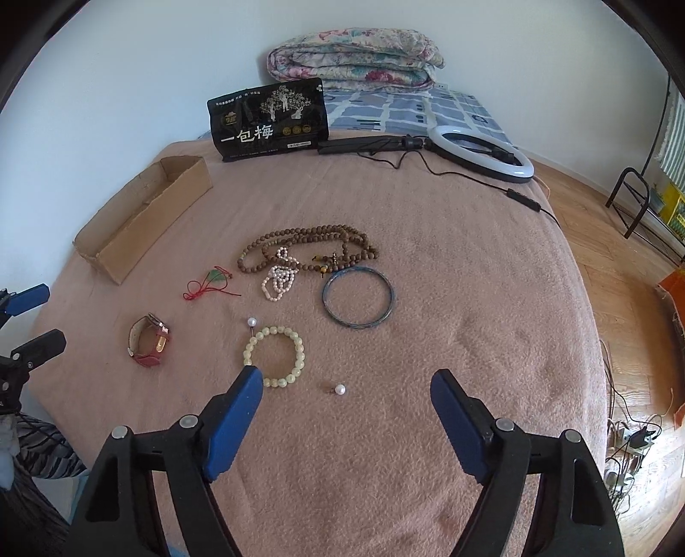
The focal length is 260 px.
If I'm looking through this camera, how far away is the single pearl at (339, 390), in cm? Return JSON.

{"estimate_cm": 20.7}

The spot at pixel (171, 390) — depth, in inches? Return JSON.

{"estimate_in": 8.2}

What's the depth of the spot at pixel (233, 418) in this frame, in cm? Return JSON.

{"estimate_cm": 7.8}

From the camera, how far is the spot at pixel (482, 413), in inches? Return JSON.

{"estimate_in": 3.0}

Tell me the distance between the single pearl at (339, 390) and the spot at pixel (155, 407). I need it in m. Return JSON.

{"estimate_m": 0.190}

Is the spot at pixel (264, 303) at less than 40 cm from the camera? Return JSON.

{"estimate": true}

